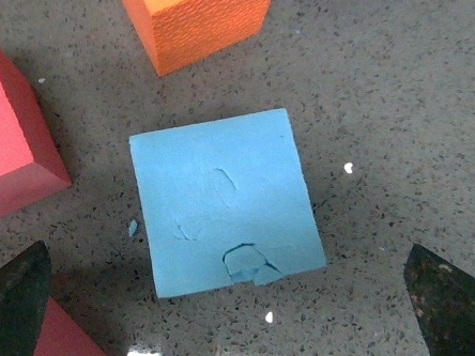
1. How far forward, along the gripper's axis, is the blue block at (230, 218) from the tips of the jaws?
1) 0.040 m
2) 0.018 m
3) 0.008 m
4) 0.088 m
1
2. Gripper pointing at the blue block at (230, 218) with under 0.03 m of offset from its axis?
1) Yes
2) No
1
